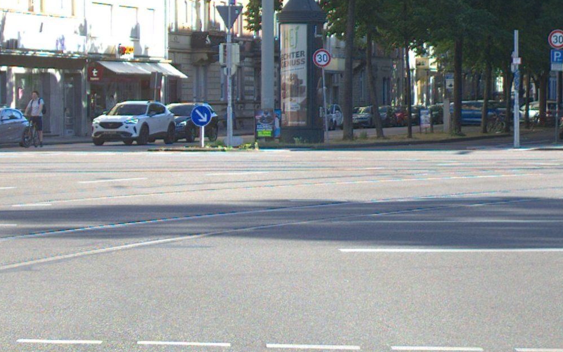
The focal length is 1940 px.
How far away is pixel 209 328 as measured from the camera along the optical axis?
11.6 metres

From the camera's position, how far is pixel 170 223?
19.8 m

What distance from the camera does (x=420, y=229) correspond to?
1934 cm

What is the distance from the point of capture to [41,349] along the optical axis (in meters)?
10.6

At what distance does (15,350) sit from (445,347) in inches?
95.9

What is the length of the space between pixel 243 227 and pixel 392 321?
730cm

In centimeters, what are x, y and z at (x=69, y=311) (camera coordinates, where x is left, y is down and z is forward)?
(136, 87, 1253)

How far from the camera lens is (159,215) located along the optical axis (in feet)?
69.4

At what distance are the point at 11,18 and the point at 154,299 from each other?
214 feet

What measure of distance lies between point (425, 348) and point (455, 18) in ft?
227

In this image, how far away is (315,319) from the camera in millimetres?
12344

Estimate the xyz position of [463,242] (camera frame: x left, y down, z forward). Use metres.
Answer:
(-1.69, 0.61, 18.03)

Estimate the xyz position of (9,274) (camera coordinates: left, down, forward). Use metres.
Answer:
(2.07, 0.74, 14.81)

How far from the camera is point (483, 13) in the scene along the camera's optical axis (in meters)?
79.2

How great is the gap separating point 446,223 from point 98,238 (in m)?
3.91

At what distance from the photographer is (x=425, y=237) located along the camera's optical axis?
1853 cm

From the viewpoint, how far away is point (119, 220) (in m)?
20.1
